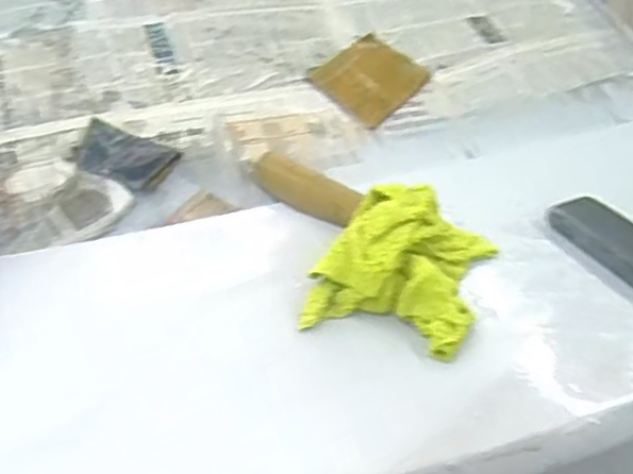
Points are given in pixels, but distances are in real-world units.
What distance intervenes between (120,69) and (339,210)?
327 mm

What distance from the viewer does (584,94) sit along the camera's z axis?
3.061 ft

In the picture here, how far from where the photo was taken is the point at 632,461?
0.532 meters

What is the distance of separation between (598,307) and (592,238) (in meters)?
0.087

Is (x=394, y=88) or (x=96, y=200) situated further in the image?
(x=394, y=88)

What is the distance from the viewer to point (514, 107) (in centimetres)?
87.1

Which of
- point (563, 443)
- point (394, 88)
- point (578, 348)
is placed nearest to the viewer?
point (563, 443)

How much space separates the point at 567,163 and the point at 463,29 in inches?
10.32

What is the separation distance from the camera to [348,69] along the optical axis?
33.55 inches

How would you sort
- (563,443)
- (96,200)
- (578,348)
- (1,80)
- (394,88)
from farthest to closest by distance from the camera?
1. (394,88)
2. (1,80)
3. (96,200)
4. (578,348)
5. (563,443)

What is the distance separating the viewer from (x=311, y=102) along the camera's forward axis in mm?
808

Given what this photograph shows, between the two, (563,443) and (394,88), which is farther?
(394,88)

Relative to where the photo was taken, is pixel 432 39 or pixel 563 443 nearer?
pixel 563 443

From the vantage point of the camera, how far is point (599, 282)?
63.0cm

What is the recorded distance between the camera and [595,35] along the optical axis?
41.06 inches

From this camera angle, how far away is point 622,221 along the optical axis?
2.229 feet

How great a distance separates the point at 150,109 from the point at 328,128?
20.8 cm

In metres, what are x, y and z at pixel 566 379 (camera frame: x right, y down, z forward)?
(0.215, 0.123, 0.561)

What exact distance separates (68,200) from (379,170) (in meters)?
0.347

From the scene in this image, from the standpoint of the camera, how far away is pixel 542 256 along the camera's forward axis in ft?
2.191

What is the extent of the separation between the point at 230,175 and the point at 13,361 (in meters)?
0.288

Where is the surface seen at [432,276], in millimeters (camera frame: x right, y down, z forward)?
(100, 34, 565)

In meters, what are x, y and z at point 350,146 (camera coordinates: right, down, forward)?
(0.041, -0.109, 0.787)
